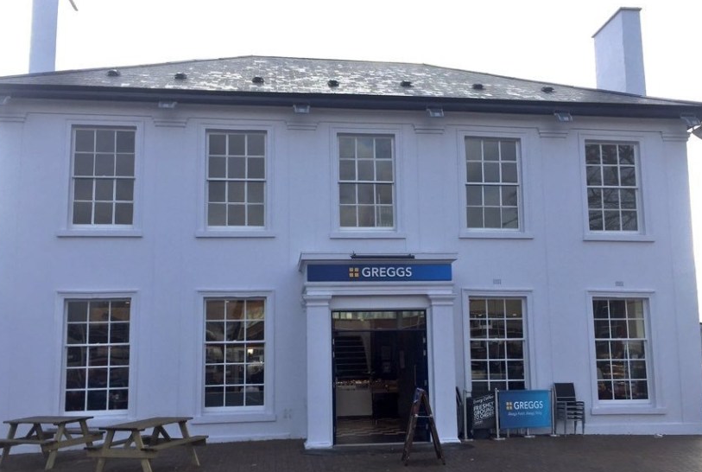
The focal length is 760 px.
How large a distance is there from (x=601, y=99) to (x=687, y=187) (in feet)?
8.72

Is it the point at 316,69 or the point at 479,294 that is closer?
the point at 479,294

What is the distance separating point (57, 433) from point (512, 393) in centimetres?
823

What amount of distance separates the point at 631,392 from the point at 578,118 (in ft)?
19.2

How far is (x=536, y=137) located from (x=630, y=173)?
7.47 feet

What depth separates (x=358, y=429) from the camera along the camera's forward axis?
16207 mm

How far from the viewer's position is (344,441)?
14146 millimetres

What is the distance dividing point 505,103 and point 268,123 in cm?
487

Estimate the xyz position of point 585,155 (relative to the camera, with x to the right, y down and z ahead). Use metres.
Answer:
(5.02, -1.73, 16.17)

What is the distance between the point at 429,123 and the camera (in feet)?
51.4

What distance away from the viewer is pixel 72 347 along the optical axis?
14424mm

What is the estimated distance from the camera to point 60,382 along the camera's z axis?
1421cm

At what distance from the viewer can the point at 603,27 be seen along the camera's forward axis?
1913 cm

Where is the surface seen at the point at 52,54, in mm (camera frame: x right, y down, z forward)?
(-6536, -3959, 16640)

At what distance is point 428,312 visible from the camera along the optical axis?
14.0 meters

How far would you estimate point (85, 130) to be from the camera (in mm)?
15020

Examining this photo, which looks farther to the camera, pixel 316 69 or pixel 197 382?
pixel 316 69

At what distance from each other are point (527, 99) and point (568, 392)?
6006mm

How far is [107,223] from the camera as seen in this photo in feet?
48.7

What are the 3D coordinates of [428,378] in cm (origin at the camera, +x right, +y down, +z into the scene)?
(143, 260, 1389)
